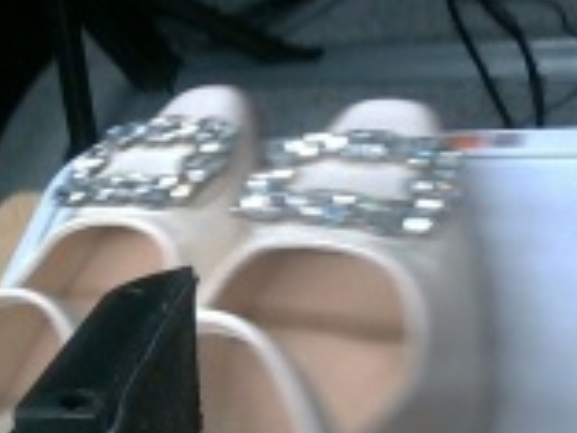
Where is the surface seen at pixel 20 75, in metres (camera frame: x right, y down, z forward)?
(-0.521, -0.271, 1.628)

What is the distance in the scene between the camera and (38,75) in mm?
1671

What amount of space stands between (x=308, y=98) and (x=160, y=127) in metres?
1.242

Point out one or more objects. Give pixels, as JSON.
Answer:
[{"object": "sandals", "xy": [338, 275]}]

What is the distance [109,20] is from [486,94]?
71.5 cm

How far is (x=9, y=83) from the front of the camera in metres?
1.609

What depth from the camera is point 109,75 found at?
1.786 m

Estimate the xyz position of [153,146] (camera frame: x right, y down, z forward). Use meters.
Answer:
(-0.041, -0.021, 0.253)

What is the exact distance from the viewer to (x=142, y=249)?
22.9 cm

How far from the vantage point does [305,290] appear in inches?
8.68

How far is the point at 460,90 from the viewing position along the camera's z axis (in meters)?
1.327

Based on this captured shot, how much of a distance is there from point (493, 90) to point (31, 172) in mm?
976

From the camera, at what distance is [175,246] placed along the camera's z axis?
222 millimetres

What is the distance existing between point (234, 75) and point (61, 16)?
0.334 m

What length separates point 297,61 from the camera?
154.8 centimetres
